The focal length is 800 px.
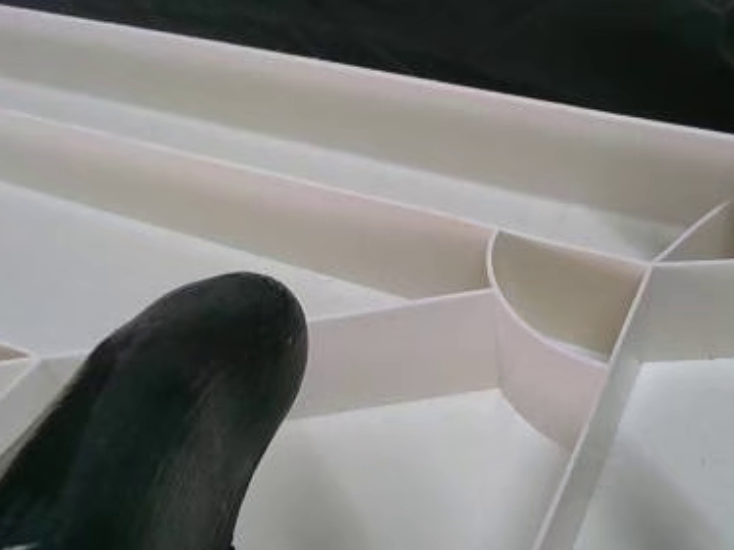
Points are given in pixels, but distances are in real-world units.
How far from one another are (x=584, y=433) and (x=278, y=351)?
8.8 cm

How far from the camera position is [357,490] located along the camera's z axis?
0.186 m

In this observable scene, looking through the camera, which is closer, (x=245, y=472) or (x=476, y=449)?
(x=245, y=472)

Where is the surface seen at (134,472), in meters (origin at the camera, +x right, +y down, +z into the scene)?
(-0.019, 0.016, 0.067)

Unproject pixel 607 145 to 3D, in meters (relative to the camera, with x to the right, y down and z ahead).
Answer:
(0.065, -0.035, 0.207)

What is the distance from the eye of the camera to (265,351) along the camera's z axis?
0.293 feet

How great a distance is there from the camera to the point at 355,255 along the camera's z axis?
8.74 inches

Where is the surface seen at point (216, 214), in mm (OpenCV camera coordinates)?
(-45, -18, 247)

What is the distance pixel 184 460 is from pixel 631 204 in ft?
0.564

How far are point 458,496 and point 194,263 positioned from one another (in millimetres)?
115

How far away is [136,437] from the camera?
0.069 m

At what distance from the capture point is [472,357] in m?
0.185

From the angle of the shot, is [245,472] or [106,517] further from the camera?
[245,472]

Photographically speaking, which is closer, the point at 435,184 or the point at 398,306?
the point at 398,306

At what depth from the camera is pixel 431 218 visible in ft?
0.648

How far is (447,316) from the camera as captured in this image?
179mm

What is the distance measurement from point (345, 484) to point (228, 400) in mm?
114

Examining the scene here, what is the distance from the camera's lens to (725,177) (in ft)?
0.631

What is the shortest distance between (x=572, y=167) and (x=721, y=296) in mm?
68

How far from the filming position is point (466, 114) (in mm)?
228

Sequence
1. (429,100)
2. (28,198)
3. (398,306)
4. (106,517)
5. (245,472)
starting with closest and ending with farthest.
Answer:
1. (106,517)
2. (245,472)
3. (398,306)
4. (429,100)
5. (28,198)

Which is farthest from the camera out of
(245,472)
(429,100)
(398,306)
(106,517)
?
(429,100)

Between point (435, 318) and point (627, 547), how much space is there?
2.51 inches
